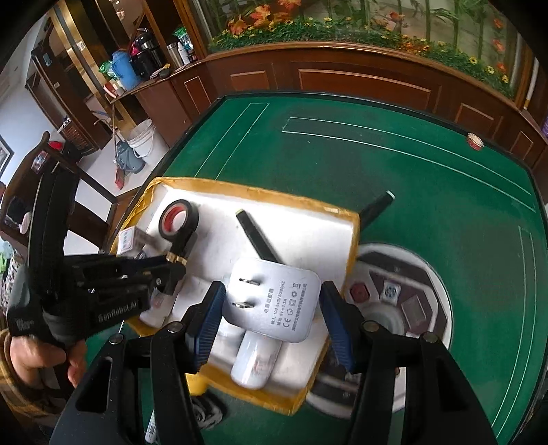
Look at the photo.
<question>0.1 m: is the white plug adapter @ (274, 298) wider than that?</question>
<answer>No.</answer>
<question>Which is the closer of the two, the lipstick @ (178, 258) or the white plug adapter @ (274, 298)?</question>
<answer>white plug adapter</answer>
